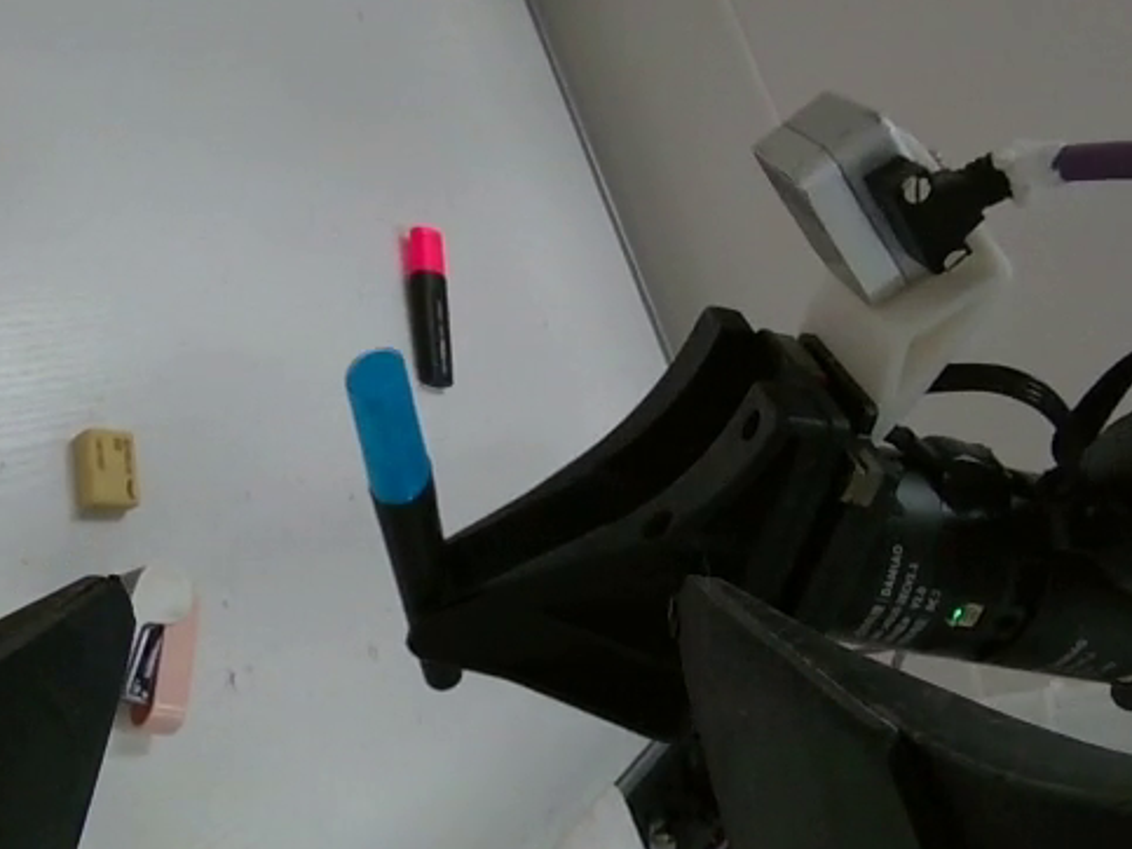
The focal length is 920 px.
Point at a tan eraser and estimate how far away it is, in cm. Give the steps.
Position in the image: (106, 470)
Edges: (100, 427), (108, 516)
Apparent size = sqrt((108 - 100)**2 + (516 - 427)**2) = 89 px
Real size ~ 3.7 cm
Depth = focal length * real size / apparent size = 920 * 3.7 / 89 = 38.2 cm
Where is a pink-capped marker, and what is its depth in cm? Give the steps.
Position in the image: (427, 306)
Edges: (419, 225), (437, 388)
Apparent size = sqrt((437 - 419)**2 + (388 - 225)**2) = 164 px
Real size ~ 10.8 cm
Depth = focal length * real size / apparent size = 920 * 10.8 / 164 = 60.6 cm
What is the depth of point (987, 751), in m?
0.076
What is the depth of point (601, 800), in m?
0.585
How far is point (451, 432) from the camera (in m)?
0.576
